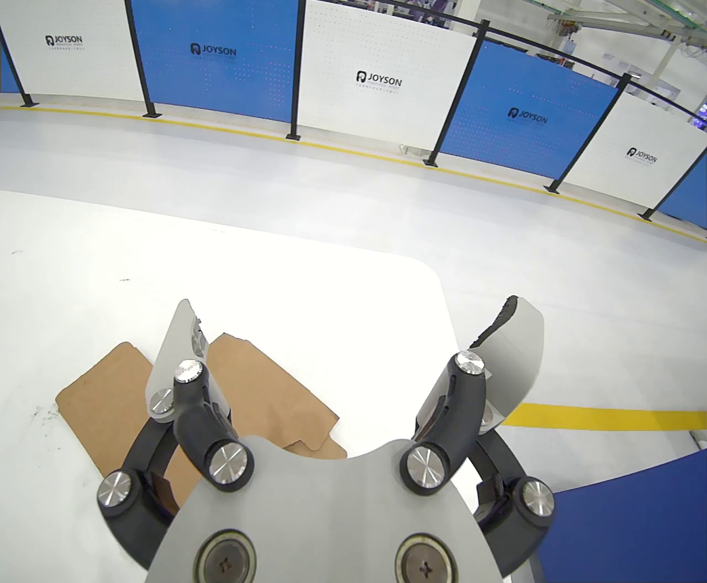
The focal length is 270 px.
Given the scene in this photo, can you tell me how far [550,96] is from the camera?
2.239m

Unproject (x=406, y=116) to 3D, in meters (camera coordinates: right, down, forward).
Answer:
(0.651, -1.615, 2.505)

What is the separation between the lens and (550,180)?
2902mm

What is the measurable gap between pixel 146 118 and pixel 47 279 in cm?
298.5

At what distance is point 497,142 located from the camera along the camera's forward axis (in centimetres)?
257.3

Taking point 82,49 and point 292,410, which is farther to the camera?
point 82,49

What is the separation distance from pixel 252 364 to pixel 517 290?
1884mm

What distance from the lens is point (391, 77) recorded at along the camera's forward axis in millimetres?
2286

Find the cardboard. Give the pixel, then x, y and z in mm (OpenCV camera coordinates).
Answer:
[111, 397], at (-209, 106, 237)

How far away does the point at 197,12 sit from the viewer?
2.004m

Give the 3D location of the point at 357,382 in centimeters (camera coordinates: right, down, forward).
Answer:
(1.8, 10.7, 28.3)

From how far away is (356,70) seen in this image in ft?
7.471

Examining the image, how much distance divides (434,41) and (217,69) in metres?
1.907

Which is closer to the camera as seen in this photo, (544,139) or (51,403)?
(51,403)

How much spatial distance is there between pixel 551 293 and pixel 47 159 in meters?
3.668

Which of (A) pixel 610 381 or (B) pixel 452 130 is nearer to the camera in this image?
(A) pixel 610 381

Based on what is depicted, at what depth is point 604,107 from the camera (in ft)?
7.376

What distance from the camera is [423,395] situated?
0.924 ft
